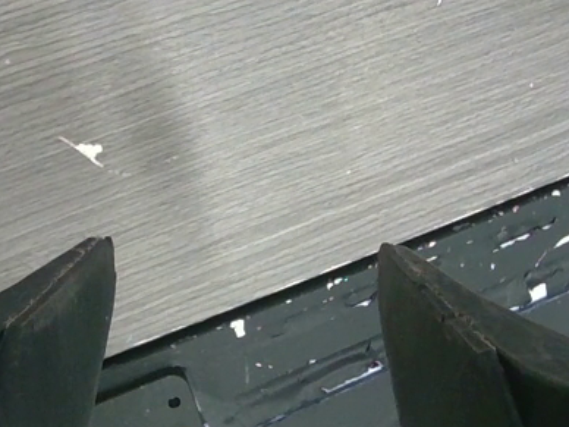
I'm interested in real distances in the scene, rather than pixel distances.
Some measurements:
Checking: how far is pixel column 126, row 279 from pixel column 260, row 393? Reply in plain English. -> Measured in 3D, the distance from pixel column 126, row 279 to pixel column 260, row 393 is 9.6 cm.
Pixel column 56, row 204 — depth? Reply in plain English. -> The distance between the camera and pixel column 56, row 204 comes out to 29.2 cm.
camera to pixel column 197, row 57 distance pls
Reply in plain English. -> The picture puts pixel column 197, row 57 at a depth of 29.5 cm.
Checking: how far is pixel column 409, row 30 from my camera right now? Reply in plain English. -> Relative to the camera, pixel column 409, row 30 sits at a depth of 32.2 cm.
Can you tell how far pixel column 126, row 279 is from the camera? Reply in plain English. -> Seen from the camera, pixel column 126, row 279 lies at a depth of 31.0 cm.
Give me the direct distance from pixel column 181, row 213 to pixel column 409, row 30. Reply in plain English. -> As the crow flies, pixel column 181, row 213 to pixel column 409, row 30 is 14.9 cm.
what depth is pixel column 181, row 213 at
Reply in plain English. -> Relative to the camera, pixel column 181, row 213 sits at a depth of 31.0 cm.
